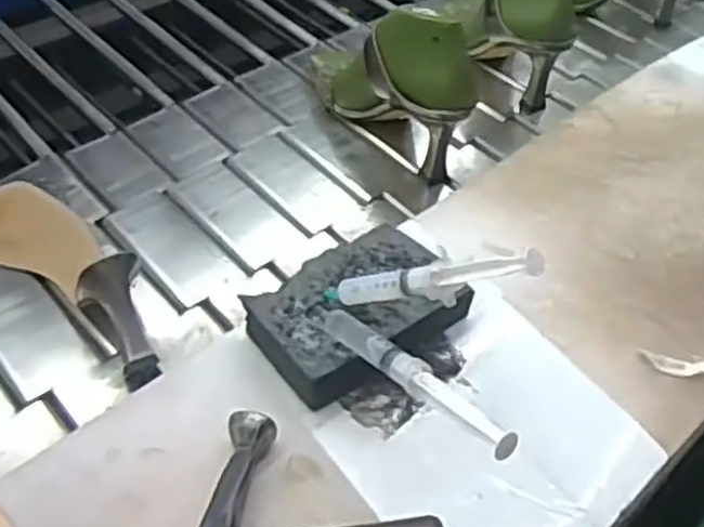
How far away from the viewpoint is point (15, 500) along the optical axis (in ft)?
1.54

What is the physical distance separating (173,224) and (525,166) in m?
0.30

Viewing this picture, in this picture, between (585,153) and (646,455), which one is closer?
(646,455)

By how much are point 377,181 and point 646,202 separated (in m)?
0.24

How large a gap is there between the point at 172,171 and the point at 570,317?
0.37 meters

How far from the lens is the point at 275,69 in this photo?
853 millimetres

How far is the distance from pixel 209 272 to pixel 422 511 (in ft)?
0.90

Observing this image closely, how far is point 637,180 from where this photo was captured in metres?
0.70

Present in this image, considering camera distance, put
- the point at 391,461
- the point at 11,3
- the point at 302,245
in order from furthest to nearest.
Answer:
the point at 11,3, the point at 302,245, the point at 391,461

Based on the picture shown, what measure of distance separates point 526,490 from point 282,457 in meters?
0.14

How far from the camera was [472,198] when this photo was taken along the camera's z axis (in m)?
0.66

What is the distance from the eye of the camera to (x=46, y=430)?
0.56 meters

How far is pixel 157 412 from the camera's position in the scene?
1.679 ft

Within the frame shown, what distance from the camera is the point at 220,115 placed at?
31.35 inches

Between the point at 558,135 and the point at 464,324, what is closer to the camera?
the point at 464,324

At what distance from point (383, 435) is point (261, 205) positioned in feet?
0.92

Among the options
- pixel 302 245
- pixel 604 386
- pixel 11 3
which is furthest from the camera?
pixel 11 3

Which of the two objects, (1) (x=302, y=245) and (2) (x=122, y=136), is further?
(2) (x=122, y=136)

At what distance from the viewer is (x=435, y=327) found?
1.783 feet

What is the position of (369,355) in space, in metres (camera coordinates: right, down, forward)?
(0.011, 0.053, 0.483)

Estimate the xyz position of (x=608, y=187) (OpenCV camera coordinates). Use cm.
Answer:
(21.9, -6.5, 68.6)

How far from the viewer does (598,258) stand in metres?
0.63

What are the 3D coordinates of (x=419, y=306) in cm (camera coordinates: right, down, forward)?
(4.4, 2.8, 53.4)
